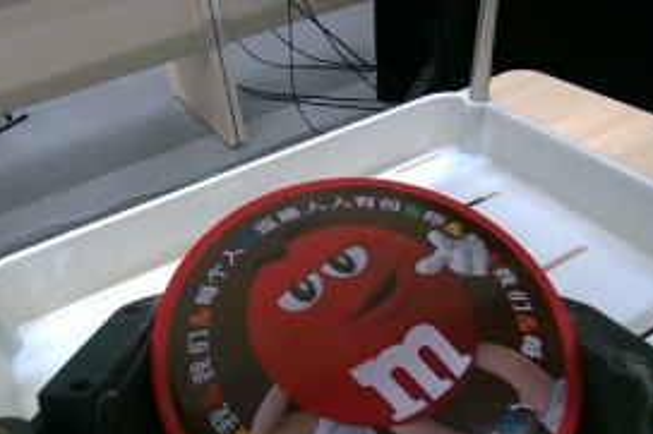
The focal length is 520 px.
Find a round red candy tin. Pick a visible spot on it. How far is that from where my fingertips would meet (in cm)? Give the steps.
Where the fingertips would meet: at (354, 322), depth: about 11.4 cm
Round red candy tin: at (368, 389), depth: about 7.3 cm
Forward = object depth - fingertip depth = 7.3 - 11.4 = -4.1 cm
Right of the fingertips: about -0.1 cm
Down from the fingertips: about 0.7 cm
Total distance = sqrt(forward^2 + right^2 + down^2) = sqrt((-4.1)^2 + (-0.1)^2 + 0.7^2) = 4.2 cm
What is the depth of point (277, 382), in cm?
7.4
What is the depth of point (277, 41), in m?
2.164
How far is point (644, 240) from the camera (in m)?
0.266
